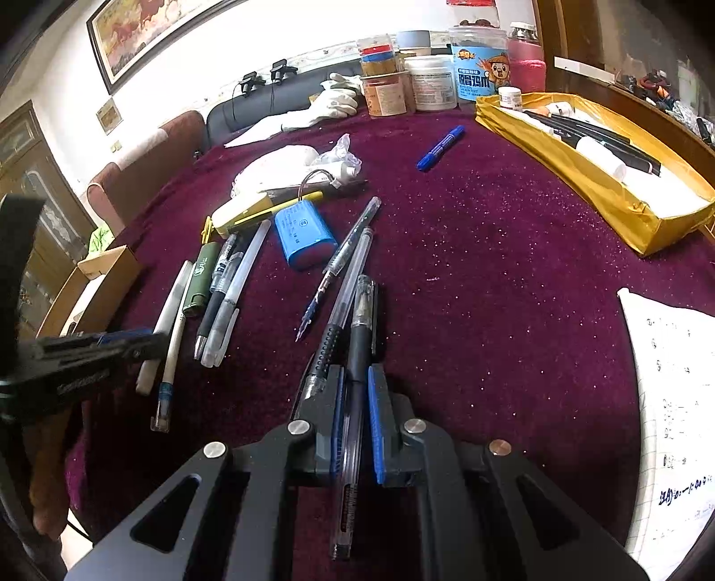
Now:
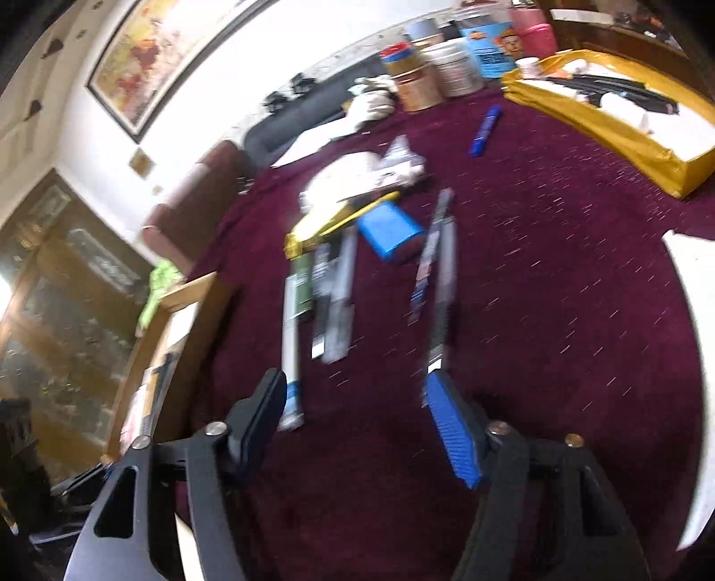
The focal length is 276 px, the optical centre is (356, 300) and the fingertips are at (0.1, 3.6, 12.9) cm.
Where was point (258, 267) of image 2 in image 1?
[174, 246]
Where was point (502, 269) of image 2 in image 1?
[413, 296]
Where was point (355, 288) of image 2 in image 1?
[245, 291]
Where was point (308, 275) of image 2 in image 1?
[208, 267]
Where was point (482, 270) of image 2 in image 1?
[389, 293]
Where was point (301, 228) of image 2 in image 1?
[218, 214]
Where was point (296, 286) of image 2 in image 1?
[194, 276]
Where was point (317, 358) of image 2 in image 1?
[194, 361]
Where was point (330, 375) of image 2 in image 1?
[201, 383]
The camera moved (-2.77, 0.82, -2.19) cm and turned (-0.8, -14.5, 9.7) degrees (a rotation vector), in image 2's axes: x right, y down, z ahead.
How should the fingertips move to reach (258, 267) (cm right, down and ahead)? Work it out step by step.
Same point in image 1: (174, 246)
Lens distortion: too large to triangulate
Depth by eye ≈ 34.3 cm
Right of the camera ≈ -12.8 cm
Down from the camera ≈ -4.4 cm
Offset = (right, down, depth) − fingertips = (-12.8, -4.4, 34.3) − (0.1, 3.6, 12.9) = (-12.9, -8.0, 21.4) cm
Between the fingers? no
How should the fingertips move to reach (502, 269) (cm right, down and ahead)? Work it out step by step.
Same point in image 1: (413, 296)
Lens distortion: too large to triangulate
Depth by eye ≈ 16.3 cm
Right of the camera ≈ 9.6 cm
Down from the camera ≈ -2.1 cm
Offset = (right, down, depth) − fingertips = (9.6, -2.1, 16.3) − (0.1, 3.6, 12.9) = (9.5, -5.7, 3.4) cm
Between the fingers? no
